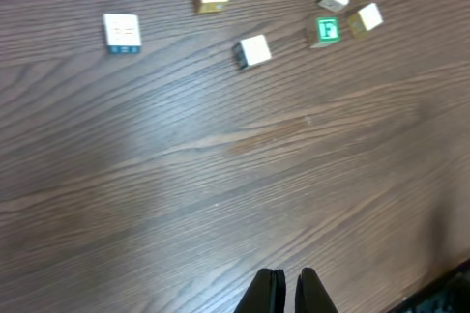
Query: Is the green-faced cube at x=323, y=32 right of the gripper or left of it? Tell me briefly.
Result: Right!
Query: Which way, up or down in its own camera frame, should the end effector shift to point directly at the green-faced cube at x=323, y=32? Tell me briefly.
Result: Up, toward the green-faced cube at x=323, y=32.
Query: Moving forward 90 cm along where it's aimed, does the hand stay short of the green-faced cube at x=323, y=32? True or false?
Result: false
